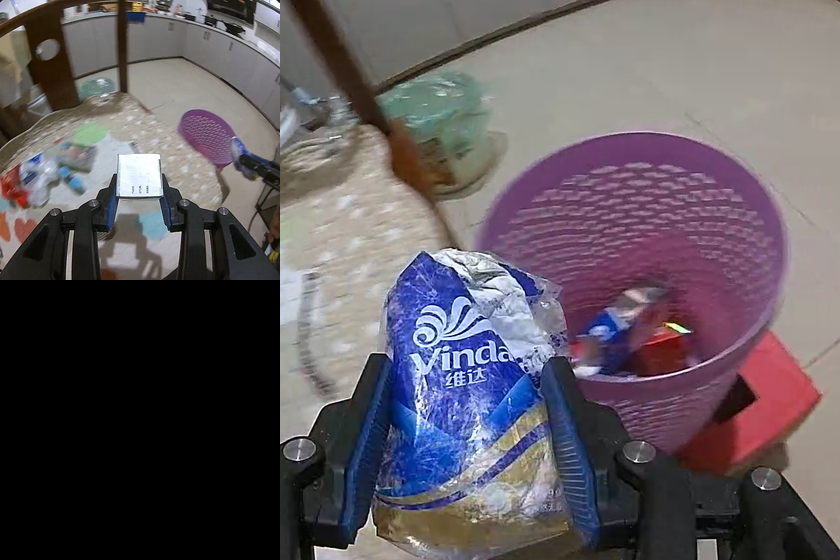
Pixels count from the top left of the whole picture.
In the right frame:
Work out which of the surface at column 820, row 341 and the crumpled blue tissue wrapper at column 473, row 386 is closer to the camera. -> the crumpled blue tissue wrapper at column 473, row 386
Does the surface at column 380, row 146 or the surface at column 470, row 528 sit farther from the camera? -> the surface at column 380, row 146
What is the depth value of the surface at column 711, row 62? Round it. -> 1.15 m
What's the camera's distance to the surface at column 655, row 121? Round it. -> 1.03 m
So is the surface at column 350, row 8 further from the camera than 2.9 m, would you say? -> no
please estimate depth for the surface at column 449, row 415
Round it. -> 0.10 m
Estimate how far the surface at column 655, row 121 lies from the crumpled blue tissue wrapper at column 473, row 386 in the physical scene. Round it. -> 1.04 m
